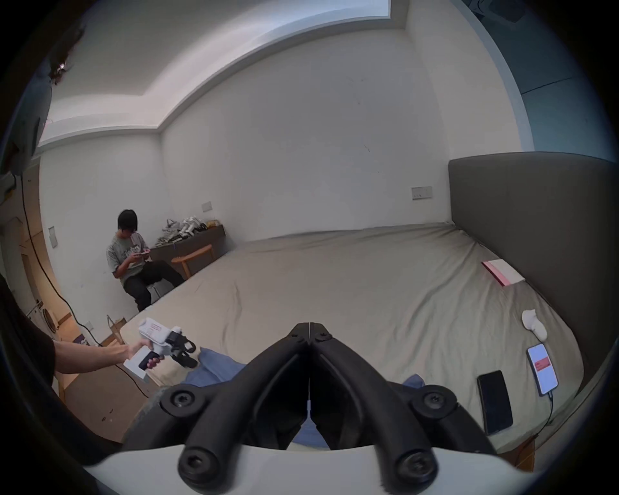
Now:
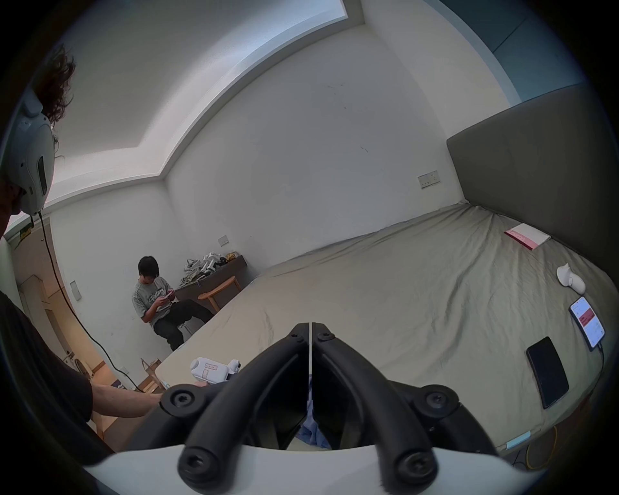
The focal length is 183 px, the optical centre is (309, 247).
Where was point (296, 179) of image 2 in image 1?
[292, 161]
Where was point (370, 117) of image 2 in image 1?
[381, 119]
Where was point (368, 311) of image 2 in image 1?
[336, 306]
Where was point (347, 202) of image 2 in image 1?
[337, 195]
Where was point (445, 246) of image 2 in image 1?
[421, 260]
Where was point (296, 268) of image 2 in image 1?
[273, 249]
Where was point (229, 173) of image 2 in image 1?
[227, 140]
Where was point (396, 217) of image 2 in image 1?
[381, 221]
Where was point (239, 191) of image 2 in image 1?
[233, 161]
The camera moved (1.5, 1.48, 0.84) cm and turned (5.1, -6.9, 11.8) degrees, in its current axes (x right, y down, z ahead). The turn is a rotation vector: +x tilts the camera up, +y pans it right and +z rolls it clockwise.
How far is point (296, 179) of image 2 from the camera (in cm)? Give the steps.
Same point in image 1: (292, 161)
Lens distortion: too large to triangulate
Depth ≈ 152.1 cm
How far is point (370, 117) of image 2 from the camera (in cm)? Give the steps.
Same point in image 1: (381, 119)
Lens distortion: too large to triangulate
Depth ≈ 114.0 cm
